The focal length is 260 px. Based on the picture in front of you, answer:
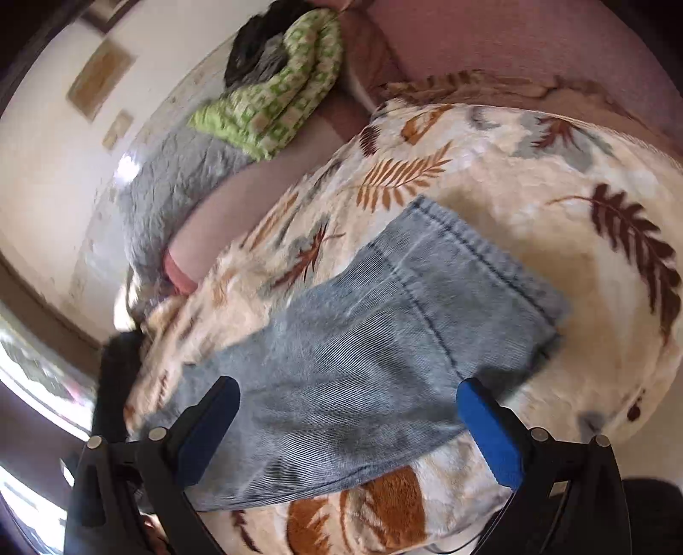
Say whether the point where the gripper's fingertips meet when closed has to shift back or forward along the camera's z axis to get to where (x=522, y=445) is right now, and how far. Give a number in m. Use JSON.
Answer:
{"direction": "back", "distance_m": 0.073}

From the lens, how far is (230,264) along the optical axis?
0.565 metres

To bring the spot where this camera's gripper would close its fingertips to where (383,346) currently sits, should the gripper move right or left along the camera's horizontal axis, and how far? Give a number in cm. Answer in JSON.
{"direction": "right", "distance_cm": 2.3}

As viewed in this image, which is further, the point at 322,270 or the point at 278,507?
the point at 322,270

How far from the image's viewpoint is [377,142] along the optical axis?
444 millimetres

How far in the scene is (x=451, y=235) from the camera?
0.168 metres

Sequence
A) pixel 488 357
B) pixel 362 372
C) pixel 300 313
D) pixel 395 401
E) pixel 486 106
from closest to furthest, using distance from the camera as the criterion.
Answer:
pixel 488 357, pixel 395 401, pixel 362 372, pixel 300 313, pixel 486 106

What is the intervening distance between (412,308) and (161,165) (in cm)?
89.4

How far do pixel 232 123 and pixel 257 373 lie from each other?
0.565 meters

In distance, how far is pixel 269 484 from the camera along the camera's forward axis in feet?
0.511

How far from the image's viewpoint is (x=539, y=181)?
6.26 inches

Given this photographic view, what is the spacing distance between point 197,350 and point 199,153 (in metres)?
0.522

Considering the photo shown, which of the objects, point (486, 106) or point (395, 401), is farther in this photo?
point (486, 106)

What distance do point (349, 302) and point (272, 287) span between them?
179mm

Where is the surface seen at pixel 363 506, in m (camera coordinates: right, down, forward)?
(0.011, 0.129, 0.127)

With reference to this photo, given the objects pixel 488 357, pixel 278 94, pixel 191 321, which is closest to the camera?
pixel 488 357

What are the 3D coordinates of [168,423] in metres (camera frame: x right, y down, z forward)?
(-0.280, 0.192, 0.311)

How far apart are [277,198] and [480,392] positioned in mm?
697

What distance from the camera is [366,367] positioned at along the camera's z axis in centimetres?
17.2

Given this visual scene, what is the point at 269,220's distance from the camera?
22.79 inches

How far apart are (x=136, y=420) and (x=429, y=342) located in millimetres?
751

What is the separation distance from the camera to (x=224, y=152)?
553mm

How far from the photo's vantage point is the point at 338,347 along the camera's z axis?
192mm

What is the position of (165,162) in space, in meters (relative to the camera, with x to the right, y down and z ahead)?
(-0.574, -0.443, 0.601)

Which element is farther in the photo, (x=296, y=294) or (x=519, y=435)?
(x=296, y=294)

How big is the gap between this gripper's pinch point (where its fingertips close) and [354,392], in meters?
0.045

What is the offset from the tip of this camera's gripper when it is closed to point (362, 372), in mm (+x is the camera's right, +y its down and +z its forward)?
(10, 12, 43)
